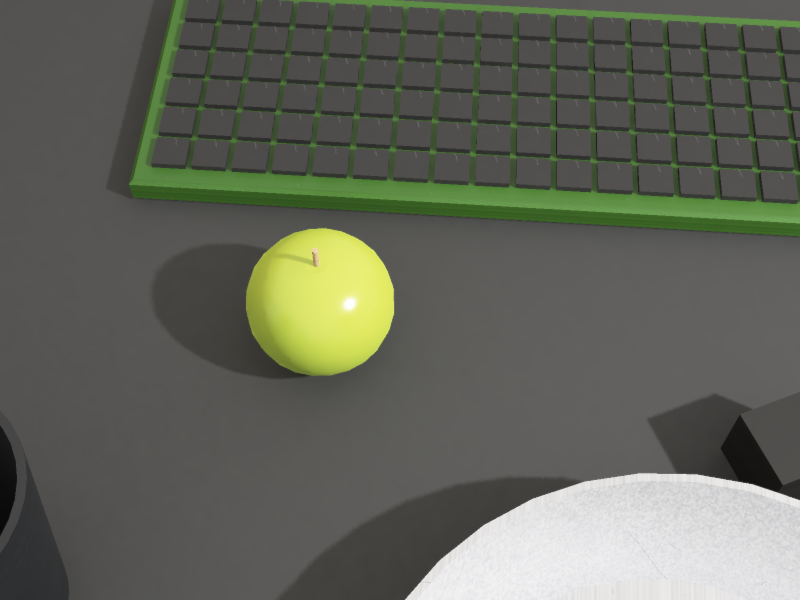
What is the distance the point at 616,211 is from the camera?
0.531 metres

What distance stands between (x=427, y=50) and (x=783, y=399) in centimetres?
24.7

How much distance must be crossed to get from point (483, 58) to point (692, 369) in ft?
0.619

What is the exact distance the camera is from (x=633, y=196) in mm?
534

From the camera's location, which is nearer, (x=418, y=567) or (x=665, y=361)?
(x=418, y=567)

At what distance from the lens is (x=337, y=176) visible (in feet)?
1.764

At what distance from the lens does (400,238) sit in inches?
21.16

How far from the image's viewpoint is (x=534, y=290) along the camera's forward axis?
0.523 meters

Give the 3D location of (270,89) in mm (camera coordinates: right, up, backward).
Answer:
(-63, 103, -563)

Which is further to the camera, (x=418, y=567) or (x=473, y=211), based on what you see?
(x=473, y=211)

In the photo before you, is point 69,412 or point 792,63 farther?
point 792,63

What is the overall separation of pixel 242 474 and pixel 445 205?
0.157m

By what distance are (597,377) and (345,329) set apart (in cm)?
11.7

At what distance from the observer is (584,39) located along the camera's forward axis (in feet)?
1.912

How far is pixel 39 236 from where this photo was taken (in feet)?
1.763

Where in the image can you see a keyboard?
(478, 113)

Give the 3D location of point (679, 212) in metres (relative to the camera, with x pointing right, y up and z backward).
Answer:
(0.129, 0.040, -0.530)

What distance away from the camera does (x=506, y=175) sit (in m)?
0.536
